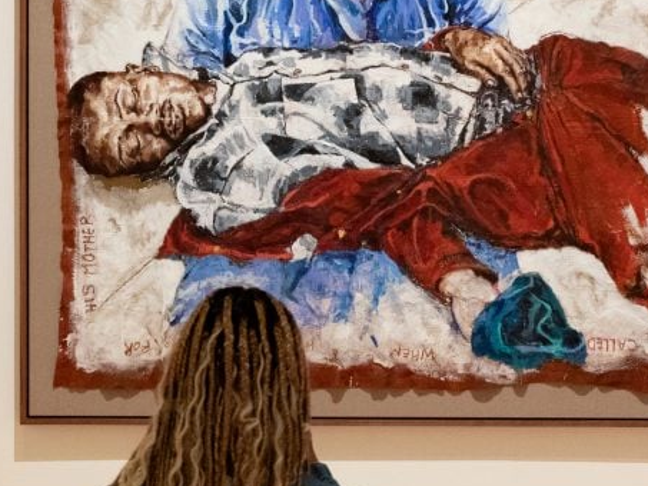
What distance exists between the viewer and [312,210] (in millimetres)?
4258

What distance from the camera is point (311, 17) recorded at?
13.8 ft

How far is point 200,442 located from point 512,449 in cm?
269

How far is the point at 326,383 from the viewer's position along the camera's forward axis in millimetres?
4323

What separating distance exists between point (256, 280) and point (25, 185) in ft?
2.84

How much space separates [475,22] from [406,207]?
2.23ft

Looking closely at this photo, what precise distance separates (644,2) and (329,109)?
1.14 metres

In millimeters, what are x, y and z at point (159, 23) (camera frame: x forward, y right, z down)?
(4224, -565, -754)

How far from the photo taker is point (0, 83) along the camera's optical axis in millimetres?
4301

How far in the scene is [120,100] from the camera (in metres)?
4.24

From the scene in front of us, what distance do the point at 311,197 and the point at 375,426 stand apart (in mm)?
828

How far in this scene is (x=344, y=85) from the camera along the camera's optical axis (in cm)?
422

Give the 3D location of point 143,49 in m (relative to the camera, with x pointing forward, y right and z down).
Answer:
(4.23, -0.62, -0.67)

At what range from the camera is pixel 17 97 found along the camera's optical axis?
4266 millimetres

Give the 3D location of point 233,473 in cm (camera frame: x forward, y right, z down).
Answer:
(186, -13, 34)

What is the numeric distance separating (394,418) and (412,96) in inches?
43.8

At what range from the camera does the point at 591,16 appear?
4.22 metres

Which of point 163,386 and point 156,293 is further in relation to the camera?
point 156,293

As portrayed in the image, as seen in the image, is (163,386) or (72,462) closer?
(163,386)

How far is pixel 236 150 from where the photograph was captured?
4.25m
